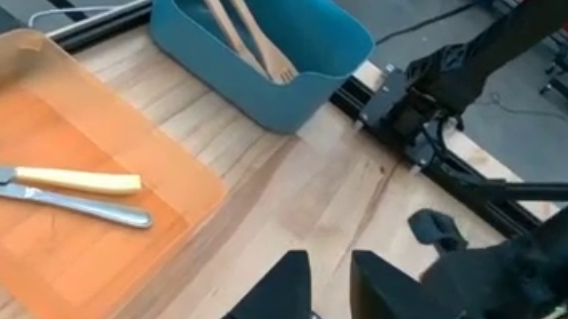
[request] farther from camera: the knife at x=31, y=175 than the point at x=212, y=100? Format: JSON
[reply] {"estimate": false}
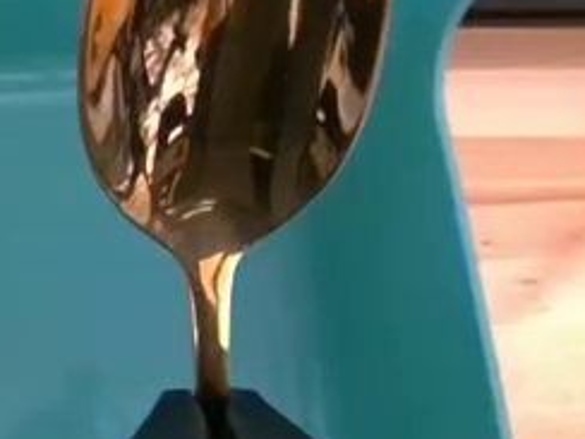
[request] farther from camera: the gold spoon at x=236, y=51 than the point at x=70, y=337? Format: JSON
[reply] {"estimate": false}
